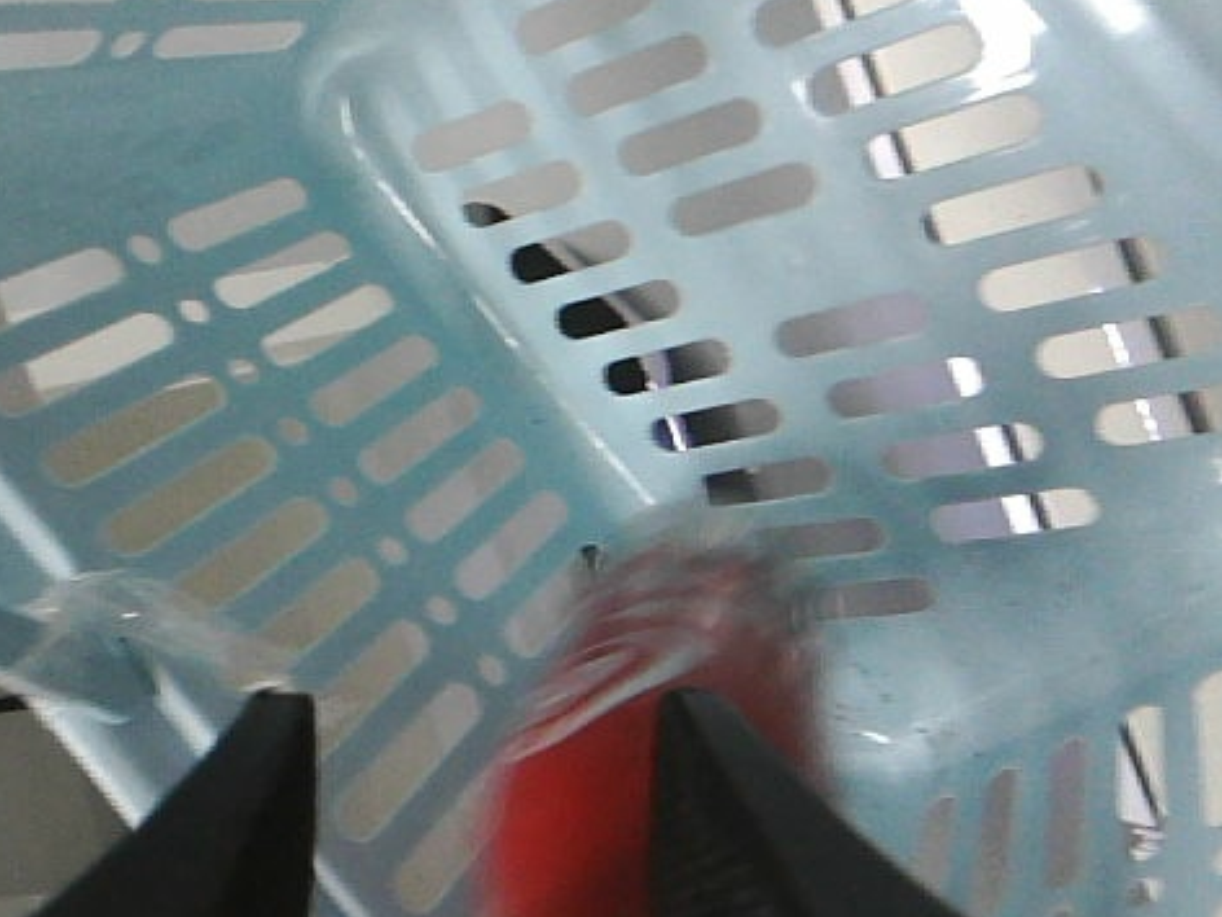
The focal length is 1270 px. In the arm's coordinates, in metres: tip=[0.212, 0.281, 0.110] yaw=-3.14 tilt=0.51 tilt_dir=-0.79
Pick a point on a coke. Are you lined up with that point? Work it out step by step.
Coke: at (601, 871)
Where the gripper would land: (682, 655)
Error right in the image ≈ 0.001 m
Error up in the image ≈ -0.020 m
Image right, in the arm's axes = (cos(yaw), sin(yaw)) = (cos(-3.14), sin(-3.14)) = (-1.000, -0.002)
Image up, in the arm's axes = (-sin(yaw), cos(yaw)) = (0.002, -1.000)
Move = error right · image right + error up · image up = 0.001 · (-1.000, -0.002) + (-0.020) · (0.002, -1.000) = (-0.001, 0.020) m
New position = tip + move = (0.212, 0.281) + (-0.001, 0.020) = (0.211, 0.301) m
Distance to move = √((-0.001)² + 0.020²) = 0.02002 m
Lined up (within 0.02 m)? 0.02002 ≥ 0.02, so no
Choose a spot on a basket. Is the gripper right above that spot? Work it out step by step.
Basket: at (177, 198)
Where the gripper would land: (682, 655)
Error right in the image ≈ -0.141 m
Error up in the image ≈ 0.092 m
Image right, in the arm's axes = (cos(yaw), sin(yaw)) = (cos(-3.14), sin(-3.14)) = (-1.000, -0.002)
Image up, in the arm's axes = (-sin(yaw), cos(yaw)) = (0.002, -1.000)
Move = error right · image right + error up · image up = -0.141 · (-1.000, -0.002) + 0.092 · (0.002, -1.000) = (0.141, -0.092) m
New position = tip + move = (0.212, 0.281) + (0.141, -0.092) = (0.353, 0.189) m
Distance to move = √(0.141² + (-0.092)²) = 0.168 m
Lined up (within 0.02 m)? 0.168 ≥ 0.02, so no
